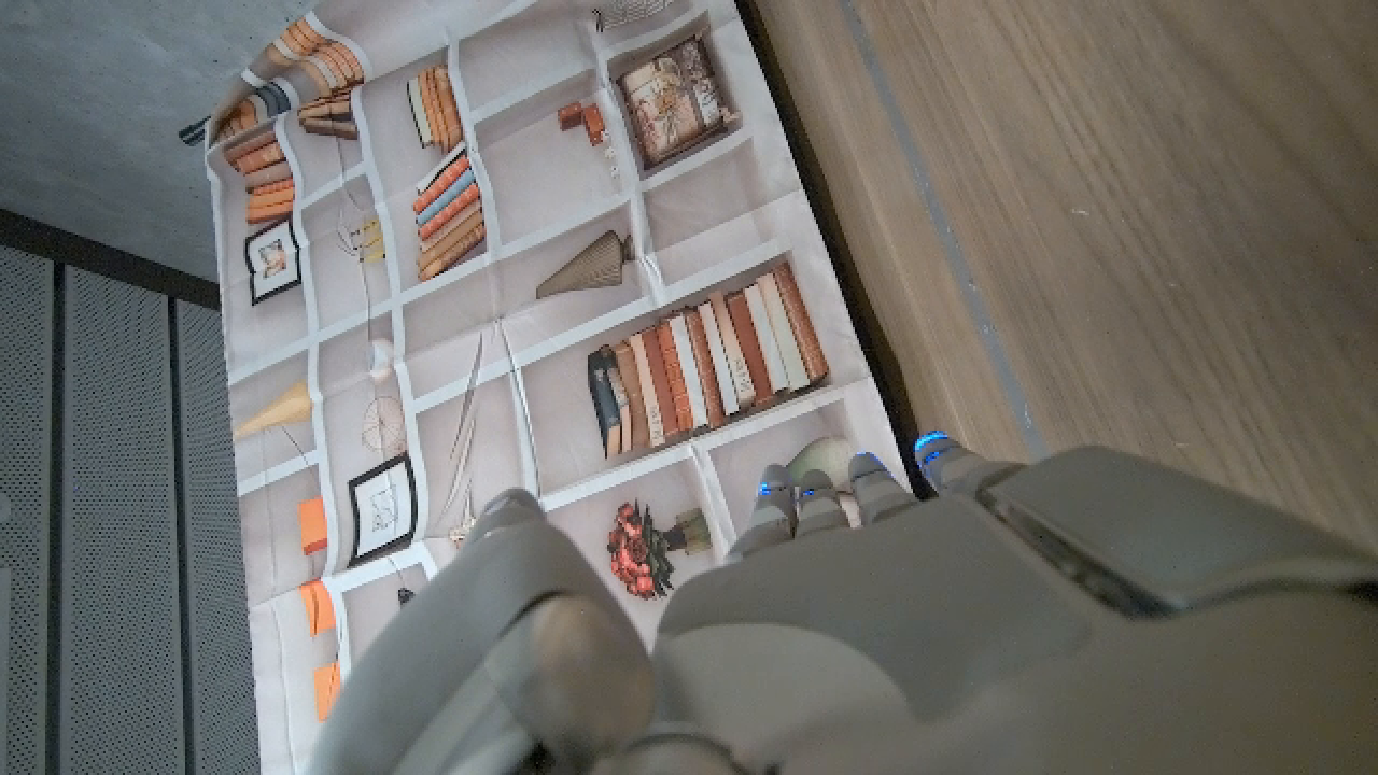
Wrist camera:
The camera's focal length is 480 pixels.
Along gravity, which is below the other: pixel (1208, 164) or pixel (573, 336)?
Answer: Pixel (1208, 164)
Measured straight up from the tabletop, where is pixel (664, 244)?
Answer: 19cm
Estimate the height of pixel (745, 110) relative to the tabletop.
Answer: 5cm
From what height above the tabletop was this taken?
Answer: 12cm
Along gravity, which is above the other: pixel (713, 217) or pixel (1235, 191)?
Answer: Pixel (713, 217)
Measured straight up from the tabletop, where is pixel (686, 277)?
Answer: 18cm
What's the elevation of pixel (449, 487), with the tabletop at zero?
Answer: 52cm
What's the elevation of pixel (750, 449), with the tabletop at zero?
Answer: 16cm
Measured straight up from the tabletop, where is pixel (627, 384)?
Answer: 27cm
